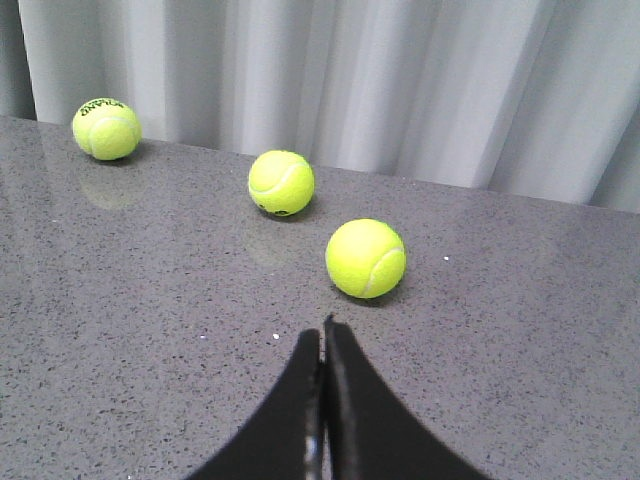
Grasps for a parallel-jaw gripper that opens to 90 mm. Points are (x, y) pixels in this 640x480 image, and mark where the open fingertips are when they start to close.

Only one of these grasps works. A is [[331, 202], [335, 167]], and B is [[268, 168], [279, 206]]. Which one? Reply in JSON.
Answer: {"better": "B", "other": "misses"}

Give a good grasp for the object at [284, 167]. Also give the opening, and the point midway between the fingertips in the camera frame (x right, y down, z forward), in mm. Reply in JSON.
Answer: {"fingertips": [[238, 181], [322, 190]], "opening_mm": 85, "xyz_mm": [-36, -43, 495]}

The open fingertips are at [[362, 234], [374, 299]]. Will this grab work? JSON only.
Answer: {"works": true}

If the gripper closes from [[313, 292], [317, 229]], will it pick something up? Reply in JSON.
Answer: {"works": false, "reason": "slips"}

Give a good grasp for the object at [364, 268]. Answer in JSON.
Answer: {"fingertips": [[313, 249], [408, 256]]}

